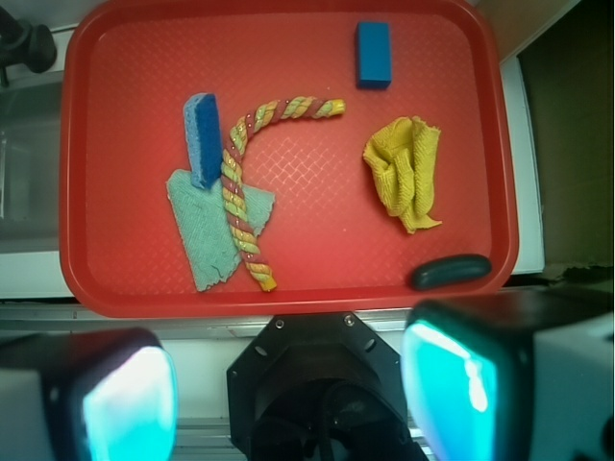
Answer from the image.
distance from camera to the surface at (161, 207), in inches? I'd say 11.3 in.
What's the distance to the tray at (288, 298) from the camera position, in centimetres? The tray at (288, 298) sits about 27.2 cm away.
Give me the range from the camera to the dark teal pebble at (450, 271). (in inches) Somewhere near 10.7 in.
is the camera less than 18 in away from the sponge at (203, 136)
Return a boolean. true
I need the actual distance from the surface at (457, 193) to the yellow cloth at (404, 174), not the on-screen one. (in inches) ~3.4 in
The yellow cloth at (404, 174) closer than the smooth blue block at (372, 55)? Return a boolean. true
